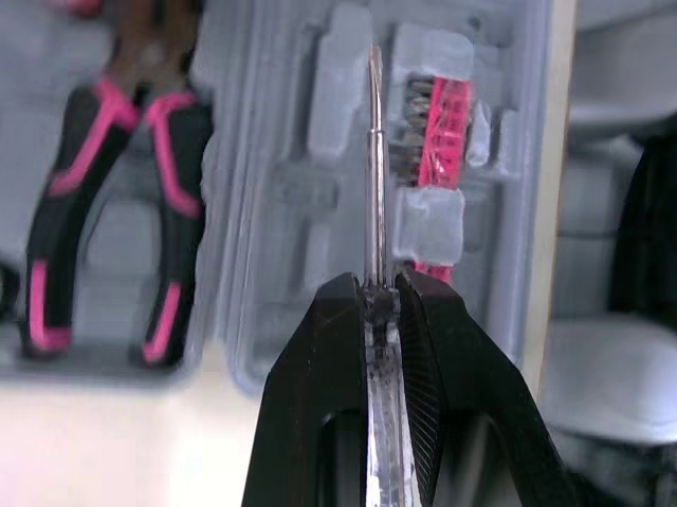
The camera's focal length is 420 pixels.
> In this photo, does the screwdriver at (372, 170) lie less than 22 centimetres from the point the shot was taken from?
yes
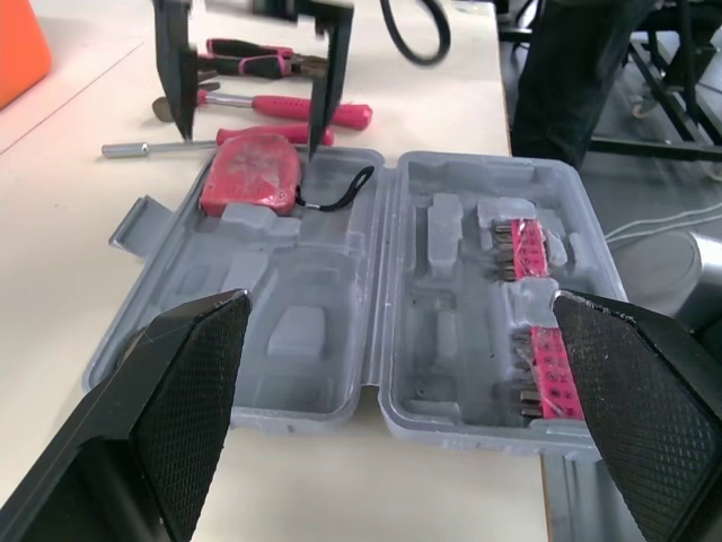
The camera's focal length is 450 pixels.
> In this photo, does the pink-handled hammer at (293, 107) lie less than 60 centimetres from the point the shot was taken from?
yes
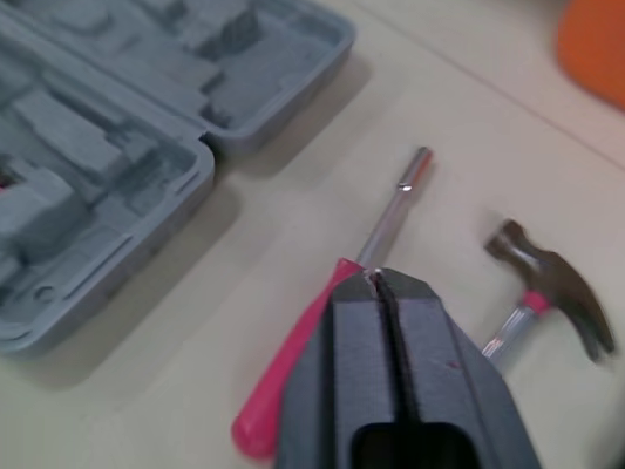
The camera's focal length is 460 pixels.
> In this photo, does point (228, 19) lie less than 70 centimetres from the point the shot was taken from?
yes
